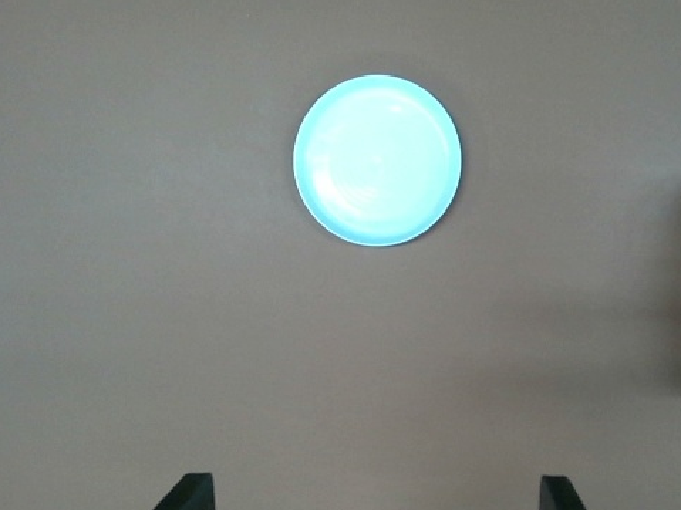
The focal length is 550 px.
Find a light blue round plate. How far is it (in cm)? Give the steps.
Position in the image: (376, 151)
Opposite edges: (378, 76), (378, 245)
Apparent span = 245 - 76 = 169 px
True span ≈ 18.4 cm
Depth = focal length × true span / apparent span = 550 × 18.4 / 169 = 59.9 cm
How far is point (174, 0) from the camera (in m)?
0.610
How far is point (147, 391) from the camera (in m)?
0.663
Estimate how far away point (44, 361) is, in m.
0.662
